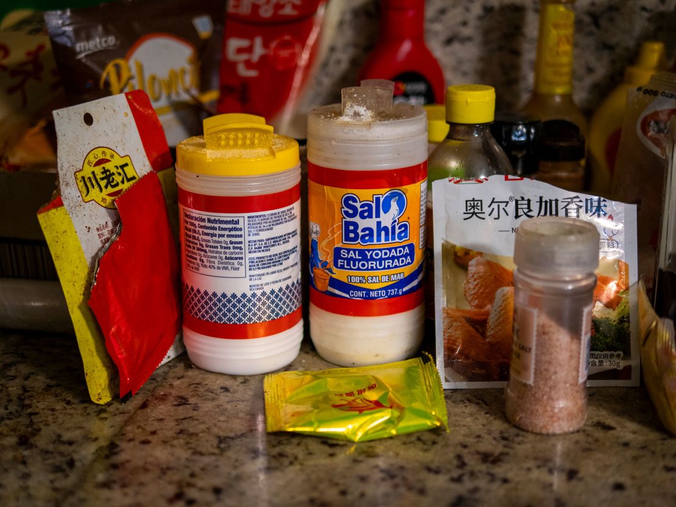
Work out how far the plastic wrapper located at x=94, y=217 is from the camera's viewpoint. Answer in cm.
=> 74.1 cm
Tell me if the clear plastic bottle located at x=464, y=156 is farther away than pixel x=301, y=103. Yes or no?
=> No
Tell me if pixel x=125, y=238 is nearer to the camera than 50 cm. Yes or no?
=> No
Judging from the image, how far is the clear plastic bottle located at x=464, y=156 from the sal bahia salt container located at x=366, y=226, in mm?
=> 92 mm
